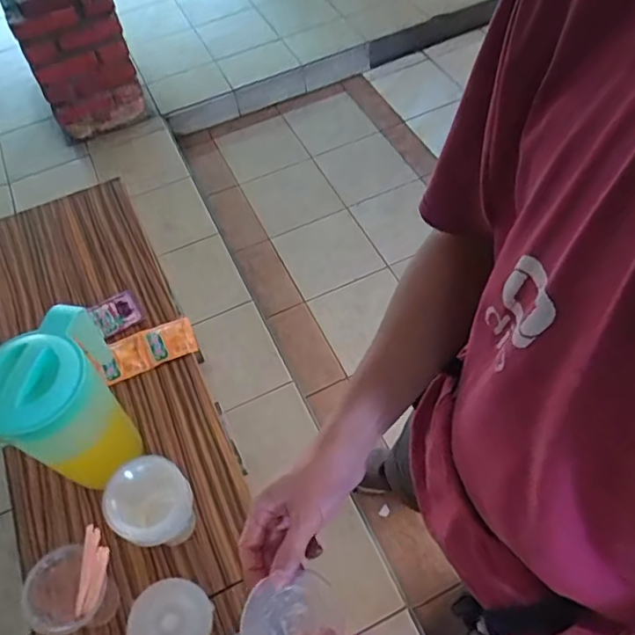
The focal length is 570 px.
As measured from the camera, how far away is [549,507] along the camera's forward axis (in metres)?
0.364

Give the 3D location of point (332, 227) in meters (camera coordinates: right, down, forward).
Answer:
(0.050, -0.309, 1.943)

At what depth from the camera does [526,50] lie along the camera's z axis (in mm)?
305

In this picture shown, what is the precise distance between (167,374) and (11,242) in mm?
463

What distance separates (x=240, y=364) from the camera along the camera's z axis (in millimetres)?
1542

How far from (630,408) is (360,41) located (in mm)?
2588

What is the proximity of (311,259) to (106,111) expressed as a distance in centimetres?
101.8

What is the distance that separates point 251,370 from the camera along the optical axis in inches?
60.30

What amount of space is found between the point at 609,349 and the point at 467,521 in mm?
300

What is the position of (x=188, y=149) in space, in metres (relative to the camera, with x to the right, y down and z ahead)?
(-0.483, -0.628, 2.122)

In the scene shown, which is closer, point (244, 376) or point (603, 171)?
point (603, 171)

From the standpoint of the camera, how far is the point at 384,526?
1.366 metres

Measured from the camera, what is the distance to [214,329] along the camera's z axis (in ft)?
5.207

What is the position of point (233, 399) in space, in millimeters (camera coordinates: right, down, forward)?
(-216, 211, 1457)

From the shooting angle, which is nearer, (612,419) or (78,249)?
(612,419)

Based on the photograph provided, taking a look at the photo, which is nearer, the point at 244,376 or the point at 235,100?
the point at 244,376

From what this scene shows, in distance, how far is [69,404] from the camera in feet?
1.964

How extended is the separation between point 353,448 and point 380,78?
7.334ft

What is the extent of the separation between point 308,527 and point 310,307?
4.139ft

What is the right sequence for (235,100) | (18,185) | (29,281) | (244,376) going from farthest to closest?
(235,100) > (18,185) > (244,376) > (29,281)

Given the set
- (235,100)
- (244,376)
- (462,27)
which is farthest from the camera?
(462,27)

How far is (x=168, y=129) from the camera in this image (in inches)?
85.51

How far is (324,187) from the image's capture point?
2.050 m
